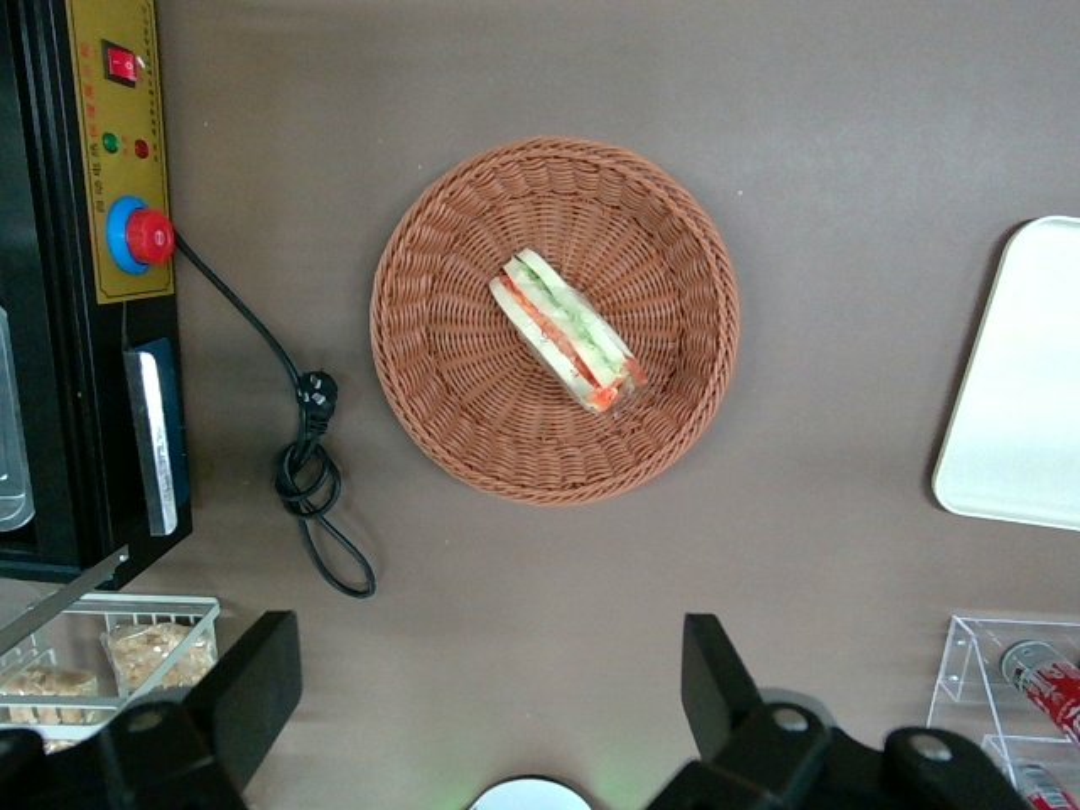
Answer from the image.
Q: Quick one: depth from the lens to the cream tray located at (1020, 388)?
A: Approximately 0.570m.
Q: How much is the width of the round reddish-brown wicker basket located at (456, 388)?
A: Approximately 0.291m.
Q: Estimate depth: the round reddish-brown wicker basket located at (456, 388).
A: Approximately 0.577m.
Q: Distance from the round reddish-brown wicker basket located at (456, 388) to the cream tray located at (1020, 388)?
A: Approximately 0.494m.
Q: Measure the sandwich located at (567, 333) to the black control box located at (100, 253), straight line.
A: Approximately 0.337m.
